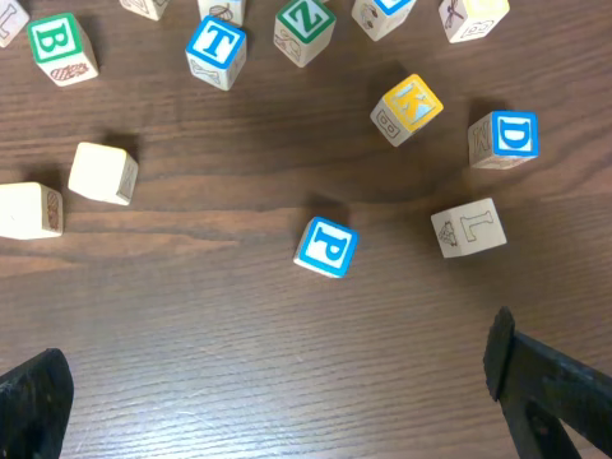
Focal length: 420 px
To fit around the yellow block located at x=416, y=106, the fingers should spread 28 mm.
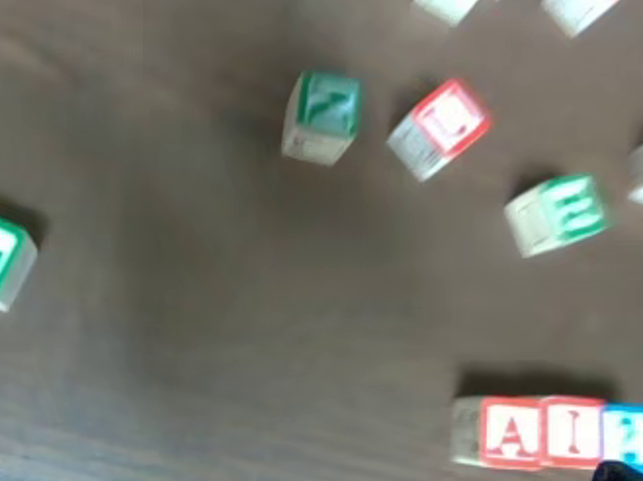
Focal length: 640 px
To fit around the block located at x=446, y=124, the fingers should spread 30 mm.
